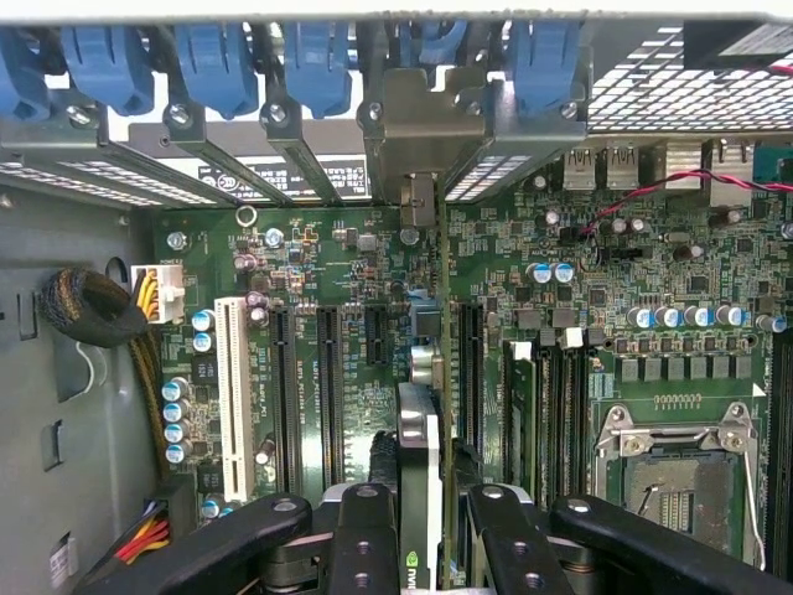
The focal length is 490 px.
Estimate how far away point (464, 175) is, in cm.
13.9
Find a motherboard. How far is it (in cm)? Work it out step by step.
Position in the image: (612, 352)
Endpoints: (163, 346), (771, 378)
Apparent span = √((771 - 163)² + (378 - 346)²) = 609 px
Physical span ≈ 27.3 cm
Distance from the camera = focal length × physical span / apparent span = 490 × 27.3 / 609 = 22.0 cm
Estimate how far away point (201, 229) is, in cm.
20.8
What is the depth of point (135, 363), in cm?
20.3
